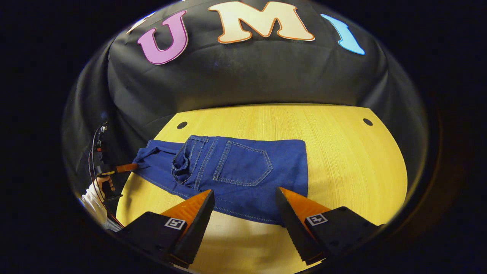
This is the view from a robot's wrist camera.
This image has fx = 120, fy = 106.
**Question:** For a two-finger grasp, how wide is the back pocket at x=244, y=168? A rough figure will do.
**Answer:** 5 in.

